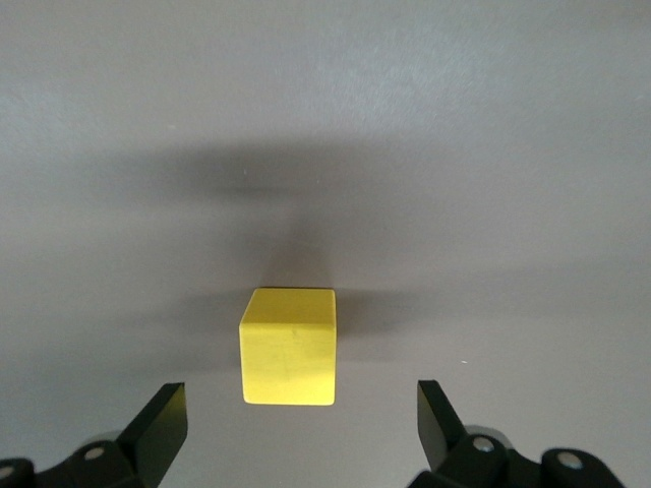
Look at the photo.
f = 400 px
**Question:** Give me the range from the camera to the block at pixel <288, 345>.
**Answer:** 8.0 inches

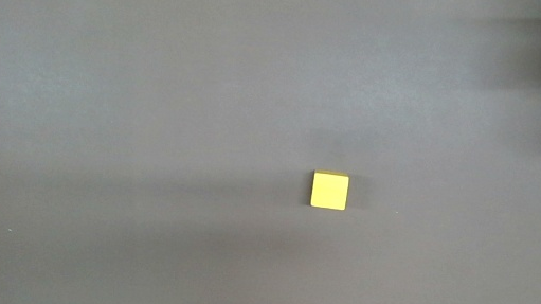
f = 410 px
**Question:** Give me the range from the camera to the yellow block at pixel <329, 191>.
**Answer:** 23.2 inches

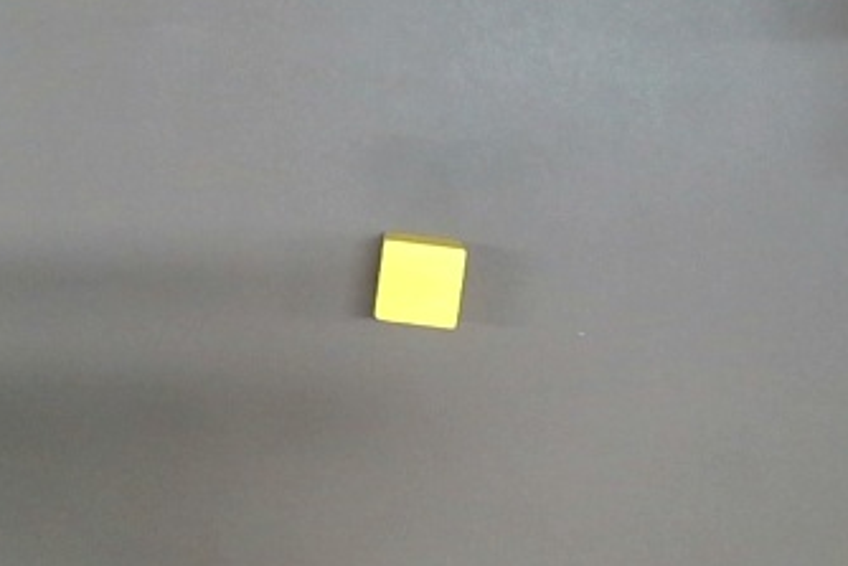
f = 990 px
**Question:** Give me the range from the camera to the block at pixel <422, 283>.
**Answer:** 23.2 inches

